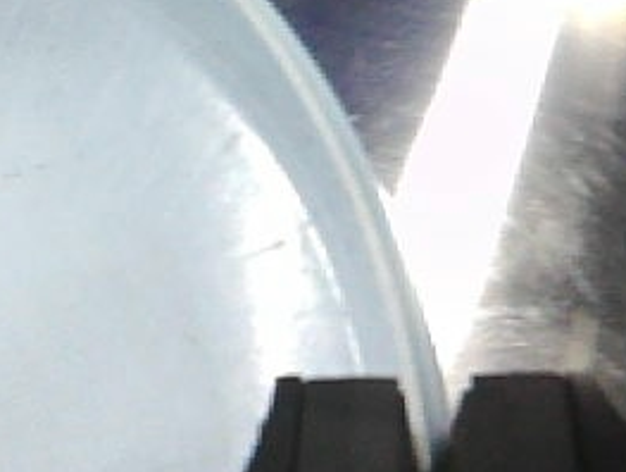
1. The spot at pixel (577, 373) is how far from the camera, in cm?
Approximately 36.3 centimetres.
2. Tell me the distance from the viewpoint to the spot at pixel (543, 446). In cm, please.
Approximately 9.7 centimetres.
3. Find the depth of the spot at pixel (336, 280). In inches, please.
Approximately 5.8 inches.
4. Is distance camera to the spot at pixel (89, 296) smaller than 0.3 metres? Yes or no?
Yes.
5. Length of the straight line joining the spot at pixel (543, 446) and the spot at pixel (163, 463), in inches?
Approximately 2.9 inches.
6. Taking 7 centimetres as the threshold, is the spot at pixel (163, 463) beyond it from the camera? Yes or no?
Yes.
